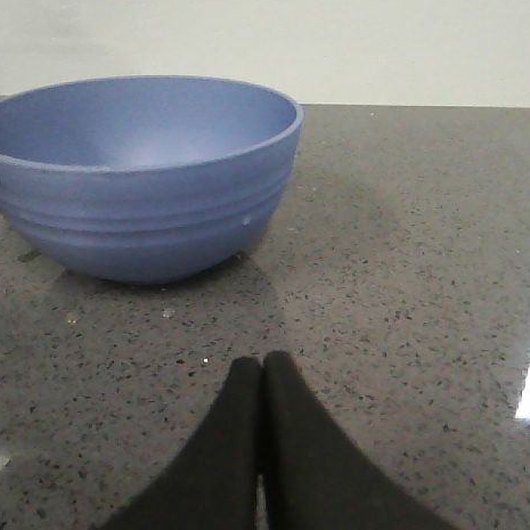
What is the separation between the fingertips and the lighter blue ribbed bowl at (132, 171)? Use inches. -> approximately 4.2 inches
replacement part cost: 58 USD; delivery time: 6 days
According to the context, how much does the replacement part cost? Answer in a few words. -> 58 USD
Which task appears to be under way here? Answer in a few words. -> Possibly approaching or handling a bowl
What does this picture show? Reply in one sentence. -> A blue bowl sits on a speckled, shiny stone-like surface, with dark gripper fingers visible at the bottom of the view.
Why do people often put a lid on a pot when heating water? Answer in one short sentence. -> A lid traps heat so the water boils faster.
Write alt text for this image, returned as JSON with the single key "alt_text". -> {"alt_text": "Blue bowl with ridged sides on a speckled grey countertop, seen from just behind a dark gripper"}
